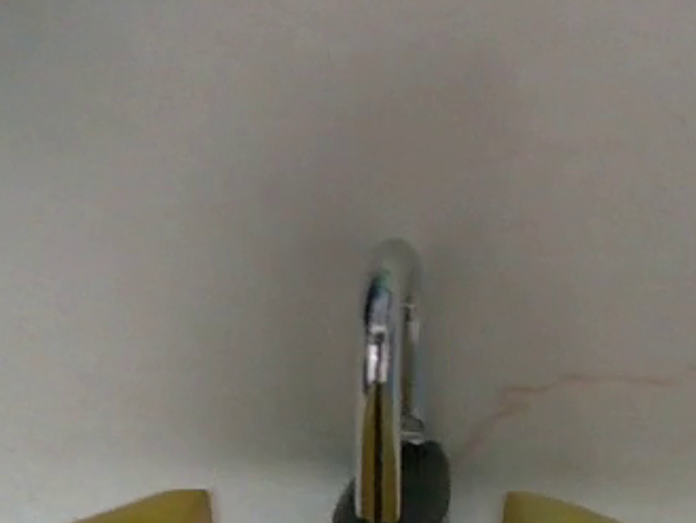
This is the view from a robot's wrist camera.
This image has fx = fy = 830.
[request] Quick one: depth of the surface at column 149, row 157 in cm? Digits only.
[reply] 11.4
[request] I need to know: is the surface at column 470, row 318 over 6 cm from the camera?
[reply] yep
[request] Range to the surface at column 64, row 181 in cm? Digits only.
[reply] 11.6
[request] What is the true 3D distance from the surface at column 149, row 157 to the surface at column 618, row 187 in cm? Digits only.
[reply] 6.4
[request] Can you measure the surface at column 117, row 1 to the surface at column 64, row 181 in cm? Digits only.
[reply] 2.6
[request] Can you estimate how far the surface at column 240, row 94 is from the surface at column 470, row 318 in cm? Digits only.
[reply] 4.4
